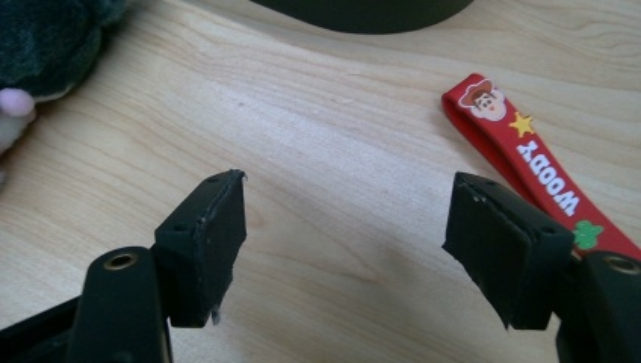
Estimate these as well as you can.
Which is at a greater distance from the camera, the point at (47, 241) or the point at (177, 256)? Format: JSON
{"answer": "point at (47, 241)"}
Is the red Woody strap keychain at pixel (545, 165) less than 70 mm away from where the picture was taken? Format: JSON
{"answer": false}
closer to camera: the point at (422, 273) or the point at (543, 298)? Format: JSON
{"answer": "point at (543, 298)"}
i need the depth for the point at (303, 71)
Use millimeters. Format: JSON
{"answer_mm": 149}
